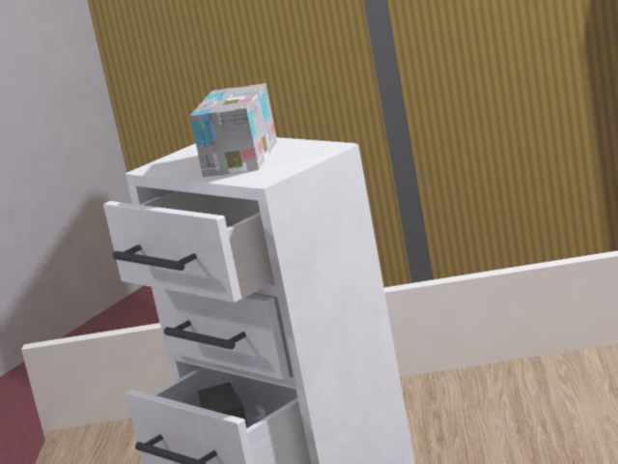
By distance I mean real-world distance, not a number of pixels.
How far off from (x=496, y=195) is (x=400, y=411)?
280.8 cm

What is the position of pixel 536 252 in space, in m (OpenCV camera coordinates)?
(0.717, 0.065, 4.684)

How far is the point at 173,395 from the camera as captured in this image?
1.953m

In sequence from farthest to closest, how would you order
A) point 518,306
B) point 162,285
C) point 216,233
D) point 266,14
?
1. point 266,14
2. point 518,306
3. point 162,285
4. point 216,233

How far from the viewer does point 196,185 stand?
5.937ft

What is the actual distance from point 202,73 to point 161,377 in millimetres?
2847

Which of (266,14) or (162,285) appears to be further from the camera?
(266,14)

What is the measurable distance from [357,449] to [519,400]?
16.87 inches

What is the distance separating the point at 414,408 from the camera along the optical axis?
2.269 metres

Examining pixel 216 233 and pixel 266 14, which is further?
pixel 266 14

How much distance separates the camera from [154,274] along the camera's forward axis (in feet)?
5.999

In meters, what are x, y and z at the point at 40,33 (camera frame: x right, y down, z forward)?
(-0.923, -0.681, 5.099)

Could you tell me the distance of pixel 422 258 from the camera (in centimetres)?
319.7

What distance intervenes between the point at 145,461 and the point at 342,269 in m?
0.372

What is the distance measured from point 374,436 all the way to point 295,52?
3.110 metres

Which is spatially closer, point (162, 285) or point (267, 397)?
point (162, 285)

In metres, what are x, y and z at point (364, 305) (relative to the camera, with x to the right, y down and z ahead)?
(0.070, 0.093, 1.868)

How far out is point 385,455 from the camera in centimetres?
192.6

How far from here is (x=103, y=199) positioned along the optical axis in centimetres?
539.3

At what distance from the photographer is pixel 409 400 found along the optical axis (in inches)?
90.48

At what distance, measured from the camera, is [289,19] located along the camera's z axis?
486.0 cm

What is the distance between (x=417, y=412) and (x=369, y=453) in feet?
1.193

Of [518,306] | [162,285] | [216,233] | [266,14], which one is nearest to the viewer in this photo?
[216,233]
